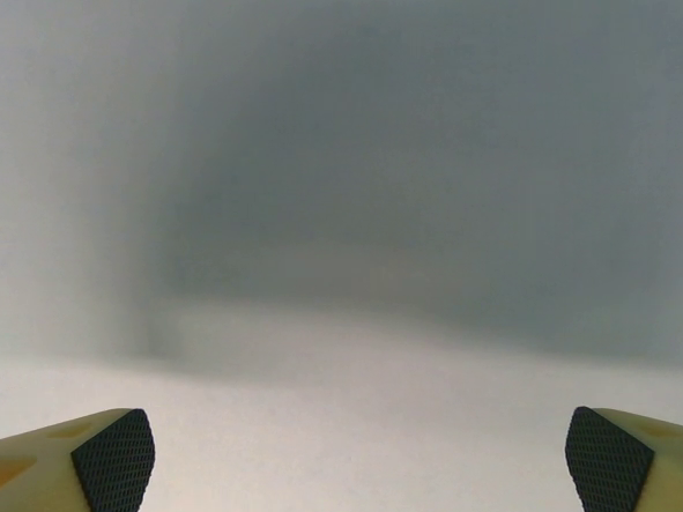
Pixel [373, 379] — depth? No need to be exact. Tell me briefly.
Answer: The depth of pixel [373, 379] is 11 centimeters.
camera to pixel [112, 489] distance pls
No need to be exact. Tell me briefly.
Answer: The camera is separated from pixel [112, 489] by 8 centimeters.
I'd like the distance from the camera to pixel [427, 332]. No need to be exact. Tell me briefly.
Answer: Pixel [427, 332] lies at roughly 11 centimeters from the camera.
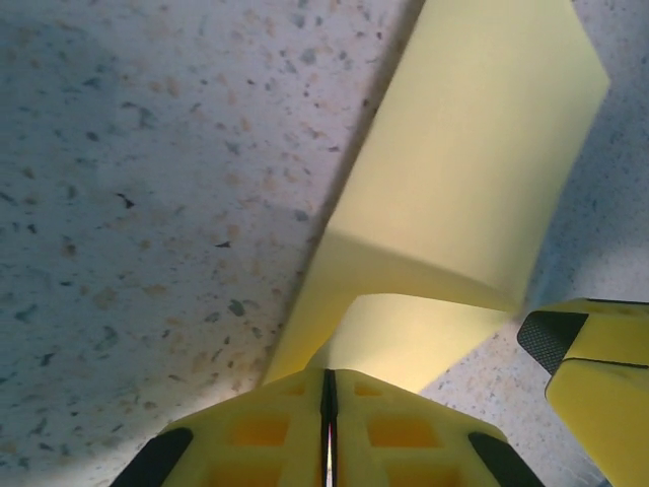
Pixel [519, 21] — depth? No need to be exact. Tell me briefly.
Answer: The depth of pixel [519, 21] is 12 centimeters.
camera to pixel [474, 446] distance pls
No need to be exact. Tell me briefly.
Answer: The camera is separated from pixel [474, 446] by 6 centimeters.
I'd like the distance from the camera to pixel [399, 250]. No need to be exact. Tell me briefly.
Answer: Pixel [399, 250] lies at roughly 12 centimeters from the camera.
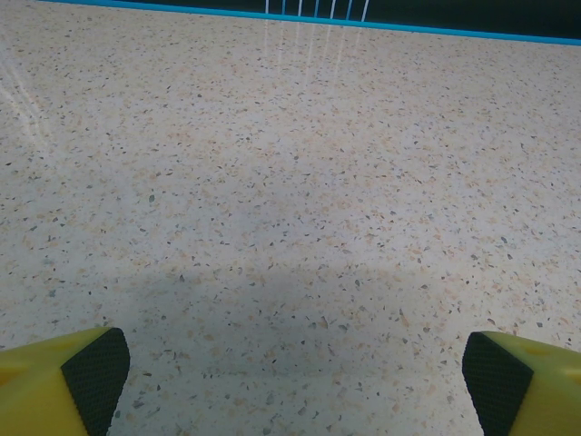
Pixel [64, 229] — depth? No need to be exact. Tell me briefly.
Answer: The depth of pixel [64, 229] is 19 centimeters.
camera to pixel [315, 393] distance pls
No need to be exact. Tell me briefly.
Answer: The camera is separated from pixel [315, 393] by 15 centimeters.
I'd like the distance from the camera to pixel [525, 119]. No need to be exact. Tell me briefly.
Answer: Pixel [525, 119] lies at roughly 29 centimeters from the camera.
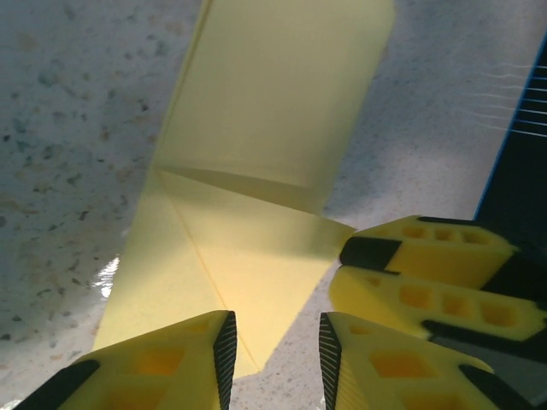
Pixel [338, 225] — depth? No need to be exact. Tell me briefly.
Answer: The depth of pixel [338, 225] is 17 centimeters.
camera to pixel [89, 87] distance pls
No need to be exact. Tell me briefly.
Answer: The camera is separated from pixel [89, 87] by 8 centimeters.
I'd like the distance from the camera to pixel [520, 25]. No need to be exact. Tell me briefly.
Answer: Pixel [520, 25] lies at roughly 36 centimeters from the camera.
